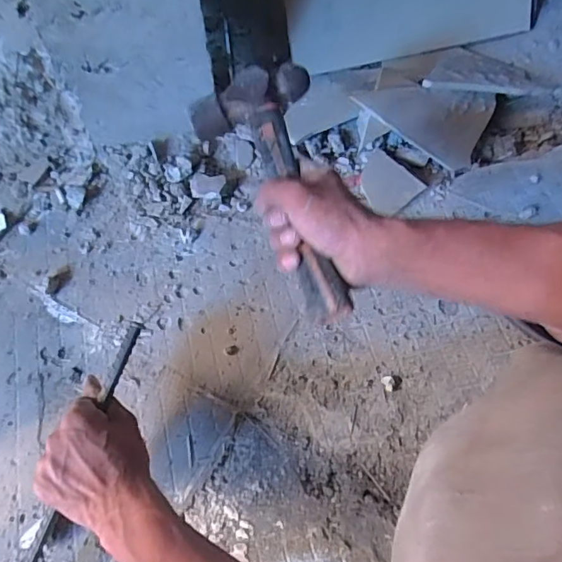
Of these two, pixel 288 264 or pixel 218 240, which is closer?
pixel 288 264

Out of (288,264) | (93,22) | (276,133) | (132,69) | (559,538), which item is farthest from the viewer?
(132,69)

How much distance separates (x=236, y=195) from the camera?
0.69 meters

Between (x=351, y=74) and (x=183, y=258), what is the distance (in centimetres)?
38.5

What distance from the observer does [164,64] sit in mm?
622

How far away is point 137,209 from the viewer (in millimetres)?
668

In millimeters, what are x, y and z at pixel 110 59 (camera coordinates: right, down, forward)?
(-201, -260, 600)

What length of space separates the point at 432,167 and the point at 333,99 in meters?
0.18

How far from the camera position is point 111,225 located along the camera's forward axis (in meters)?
0.66

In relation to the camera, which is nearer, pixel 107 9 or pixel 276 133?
pixel 276 133

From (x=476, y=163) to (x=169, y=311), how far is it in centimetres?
47.1

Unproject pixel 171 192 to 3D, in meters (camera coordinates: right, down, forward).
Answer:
(-0.147, -0.118, 0.680)

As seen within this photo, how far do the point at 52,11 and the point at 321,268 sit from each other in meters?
0.42

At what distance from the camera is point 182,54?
617mm

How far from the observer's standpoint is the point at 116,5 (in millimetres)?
551

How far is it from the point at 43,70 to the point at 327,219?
439mm

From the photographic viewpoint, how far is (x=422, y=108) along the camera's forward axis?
0.69 metres

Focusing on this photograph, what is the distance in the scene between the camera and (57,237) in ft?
2.13

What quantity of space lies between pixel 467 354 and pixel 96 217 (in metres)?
0.50

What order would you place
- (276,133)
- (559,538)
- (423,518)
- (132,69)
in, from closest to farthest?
(559,538) → (423,518) → (276,133) → (132,69)

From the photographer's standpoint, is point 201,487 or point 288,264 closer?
point 288,264

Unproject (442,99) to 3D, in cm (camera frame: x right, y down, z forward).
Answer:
(22.5, -25.1, 69.5)

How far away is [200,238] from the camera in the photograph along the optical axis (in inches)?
25.48
